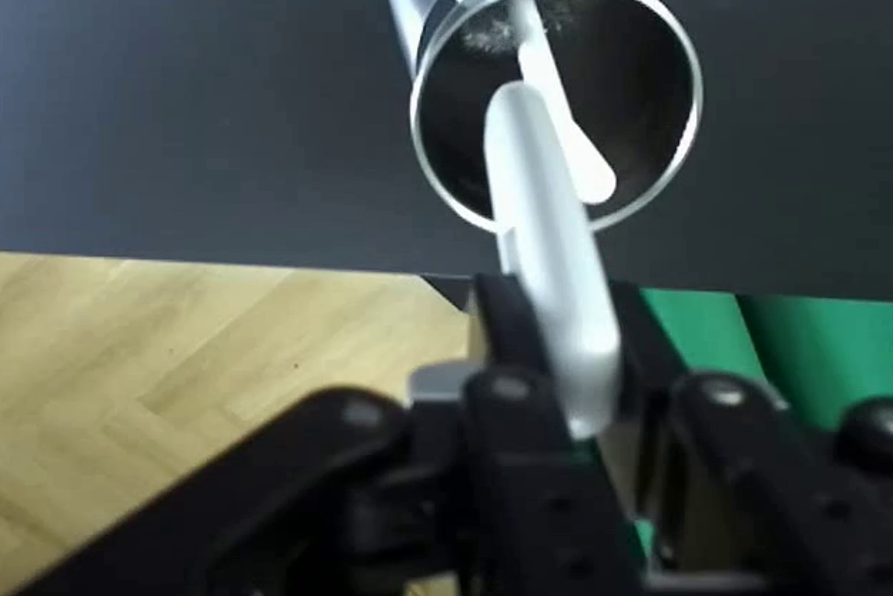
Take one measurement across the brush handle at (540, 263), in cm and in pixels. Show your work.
True size: about 1.4 cm
Endpoints: (509, 273), (596, 246)
Size in the image = sqrt((596 - 509)^2 + (273 - 246)^2) = 91 px
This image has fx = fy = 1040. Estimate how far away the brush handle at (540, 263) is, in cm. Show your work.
Distance = focal length * true size / size in the image = 1040 * 1.4 / 91 = 16.0 cm
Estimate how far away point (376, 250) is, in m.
0.61
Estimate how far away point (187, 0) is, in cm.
52.2
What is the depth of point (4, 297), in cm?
153.6
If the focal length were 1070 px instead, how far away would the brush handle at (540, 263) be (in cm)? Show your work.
Distance = focal length * true size / size in the image = 1070 * 1.4 / 91 = 16.5 cm
